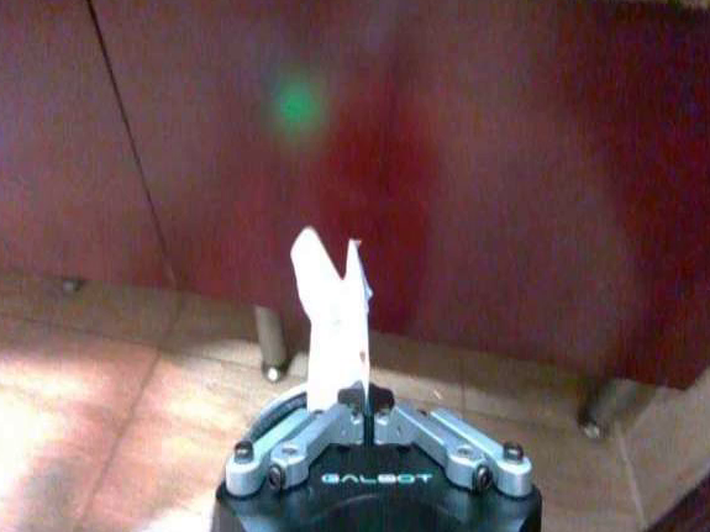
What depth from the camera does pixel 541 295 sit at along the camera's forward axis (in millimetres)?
520

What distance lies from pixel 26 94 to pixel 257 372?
492 mm

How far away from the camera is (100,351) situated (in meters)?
0.80

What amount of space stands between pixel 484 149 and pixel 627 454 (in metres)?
0.56

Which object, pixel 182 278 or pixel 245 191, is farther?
pixel 182 278

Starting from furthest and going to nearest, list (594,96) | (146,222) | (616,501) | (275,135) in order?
(616,501), (146,222), (275,135), (594,96)

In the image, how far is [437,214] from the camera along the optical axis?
476 mm

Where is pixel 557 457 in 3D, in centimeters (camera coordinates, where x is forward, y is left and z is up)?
(72.0, -35.9, -25.5)

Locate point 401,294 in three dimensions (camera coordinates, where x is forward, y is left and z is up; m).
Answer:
(0.555, -0.064, -0.029)

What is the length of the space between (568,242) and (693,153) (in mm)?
125

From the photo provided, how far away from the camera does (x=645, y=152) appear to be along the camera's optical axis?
40.1cm

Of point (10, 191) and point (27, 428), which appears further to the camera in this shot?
point (27, 428)

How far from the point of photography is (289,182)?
0.48 metres

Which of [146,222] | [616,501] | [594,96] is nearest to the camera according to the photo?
[594,96]

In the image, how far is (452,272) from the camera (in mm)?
521

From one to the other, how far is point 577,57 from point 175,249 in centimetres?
51.9

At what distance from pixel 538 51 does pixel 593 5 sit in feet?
0.15

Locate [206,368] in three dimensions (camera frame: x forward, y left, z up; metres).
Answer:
(0.791, 0.296, -0.153)

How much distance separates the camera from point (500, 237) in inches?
18.93

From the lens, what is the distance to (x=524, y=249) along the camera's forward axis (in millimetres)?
485

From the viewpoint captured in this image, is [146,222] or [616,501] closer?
[146,222]

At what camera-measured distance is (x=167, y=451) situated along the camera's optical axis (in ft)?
2.30

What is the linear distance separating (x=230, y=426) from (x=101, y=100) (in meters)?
0.46
